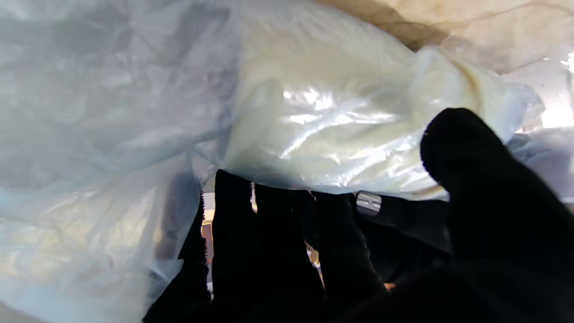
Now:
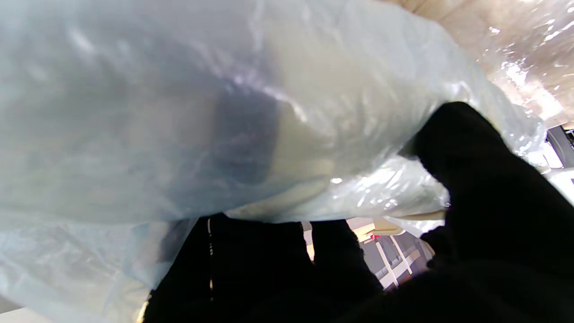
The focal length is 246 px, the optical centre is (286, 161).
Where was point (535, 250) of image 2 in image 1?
on the gripper
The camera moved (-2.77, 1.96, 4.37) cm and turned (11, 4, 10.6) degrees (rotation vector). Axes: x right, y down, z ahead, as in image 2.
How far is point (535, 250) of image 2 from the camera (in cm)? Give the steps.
In image 1: it moves with the camera, so can't triangulate
Depth ≈ 5.1 cm
